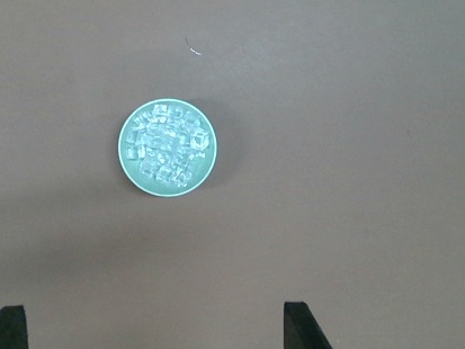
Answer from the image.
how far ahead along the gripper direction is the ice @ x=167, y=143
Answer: ~44.7 centimetres.
